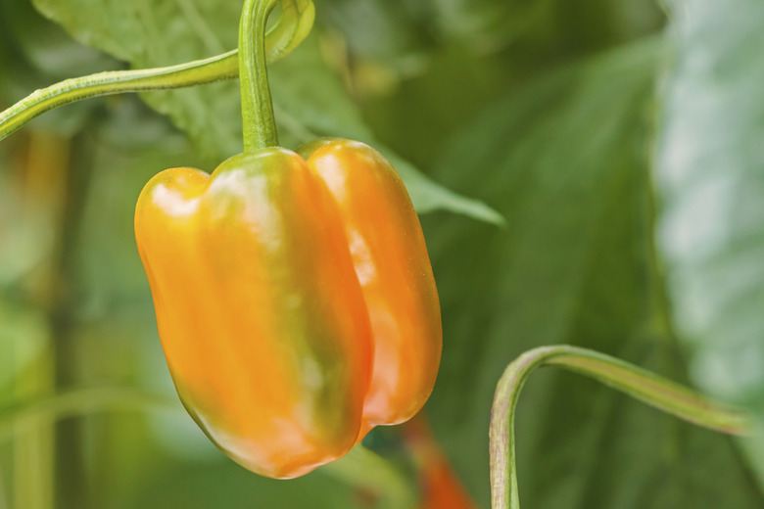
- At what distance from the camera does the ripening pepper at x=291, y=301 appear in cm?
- around 32.3 cm
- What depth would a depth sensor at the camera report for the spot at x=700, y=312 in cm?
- around 34.1 cm
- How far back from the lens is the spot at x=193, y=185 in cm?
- around 34.9 cm
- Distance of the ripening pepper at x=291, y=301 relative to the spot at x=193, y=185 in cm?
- around 5.1 cm
